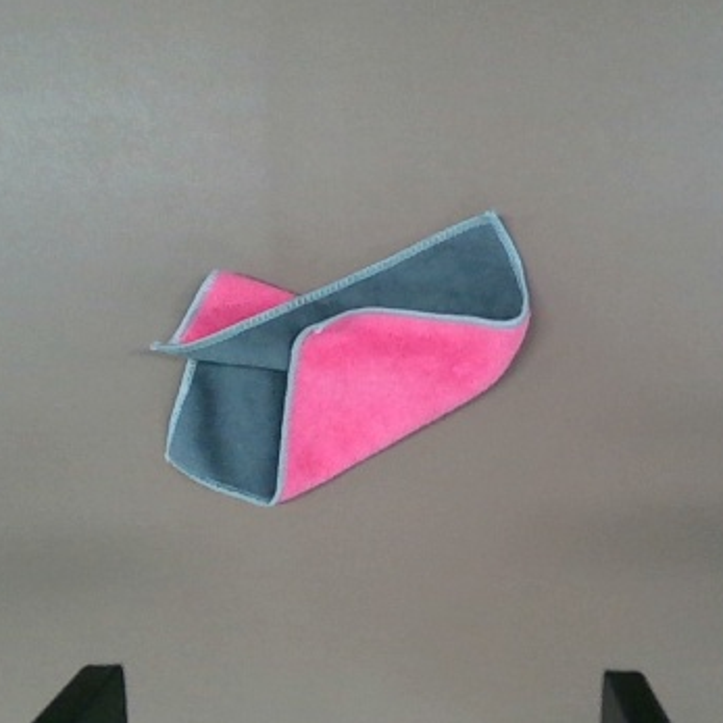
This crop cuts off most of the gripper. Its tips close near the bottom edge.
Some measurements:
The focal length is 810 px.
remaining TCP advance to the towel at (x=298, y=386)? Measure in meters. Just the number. 0.367
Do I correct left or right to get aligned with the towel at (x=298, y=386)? left
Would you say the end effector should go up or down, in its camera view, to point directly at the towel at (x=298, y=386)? up
